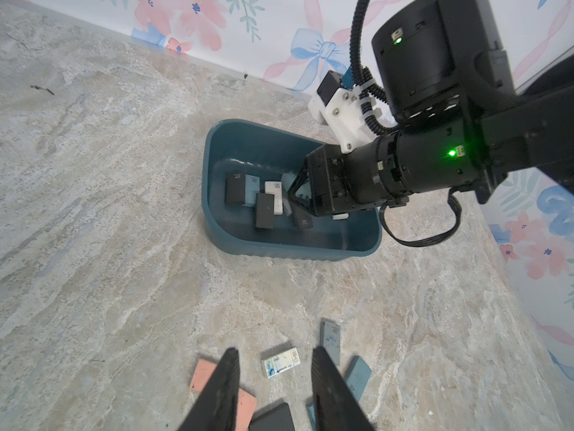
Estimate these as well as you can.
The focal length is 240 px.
Question: Taking depth into account, what's the distance between the surface at (x=178, y=175) and the surface at (x=272, y=119)? Use a full sentence.
Answer: The 3D distance between the surface at (x=178, y=175) and the surface at (x=272, y=119) comes to 20.5 cm.

Question: Need to know the nearer one: the surface at (x=272, y=119) or the surface at (x=178, y=175). Use a full sentence.
Answer: Comparing the surface at (x=272, y=119) and the surface at (x=178, y=175), the smaller distance from the camera belongs to the surface at (x=178, y=175).

Question: How far back is the surface at (x=324, y=324) relative to the surface at (x=193, y=374), as seen by the camera? Use a full sentence.
Answer: The surface at (x=324, y=324) sits deeper in the scene than the surface at (x=193, y=374), by 7.4 cm.

Question: For the log: distance between the surface at (x=324, y=324) and the surface at (x=23, y=397)? Use a full sentence.
Answer: The surface at (x=324, y=324) and the surface at (x=23, y=397) are 28.6 cm apart.

Question: How far apart, point to point, are the surface at (x=158, y=386) and the surface at (x=193, y=374)? Use a full sentence.
Answer: The estimated distance from the surface at (x=193, y=374) to the surface at (x=158, y=386) is 3.2 cm.

Question: What's the z-distance of the surface at (x=23, y=397) from the camera? Use a full sentence.
Answer: Looking through the camera, the surface at (x=23, y=397) is about 17.9 cm away.

